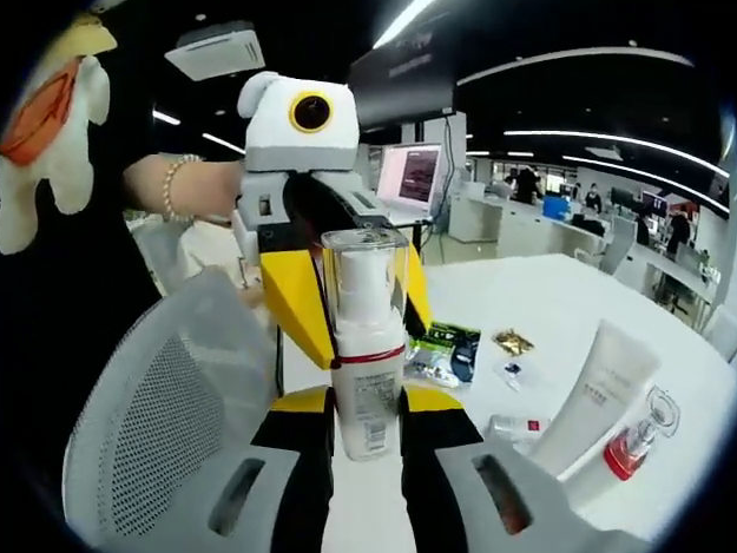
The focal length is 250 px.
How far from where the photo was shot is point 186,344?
0.689ft

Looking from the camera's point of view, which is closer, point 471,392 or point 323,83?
point 323,83

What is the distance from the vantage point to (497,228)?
352.6cm

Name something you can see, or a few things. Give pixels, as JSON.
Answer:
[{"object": "red band", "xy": [372, 357]}]

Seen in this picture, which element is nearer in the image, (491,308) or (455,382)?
(455,382)

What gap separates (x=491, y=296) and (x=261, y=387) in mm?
517

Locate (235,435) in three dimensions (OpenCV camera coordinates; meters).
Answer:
(-0.147, 0.175, 0.204)

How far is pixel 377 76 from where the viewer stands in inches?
26.74

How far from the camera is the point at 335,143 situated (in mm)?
147

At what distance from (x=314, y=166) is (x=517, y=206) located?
3515 millimetres

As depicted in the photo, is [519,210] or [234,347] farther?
[519,210]

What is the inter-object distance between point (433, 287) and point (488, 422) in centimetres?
39.0

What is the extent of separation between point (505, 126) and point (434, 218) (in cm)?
515.7

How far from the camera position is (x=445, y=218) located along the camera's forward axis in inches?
153.47

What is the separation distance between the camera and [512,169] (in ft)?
14.315

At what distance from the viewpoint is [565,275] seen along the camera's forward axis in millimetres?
675

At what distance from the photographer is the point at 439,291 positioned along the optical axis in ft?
1.883

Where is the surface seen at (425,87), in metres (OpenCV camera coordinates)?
(0.155, -0.517, 0.527)
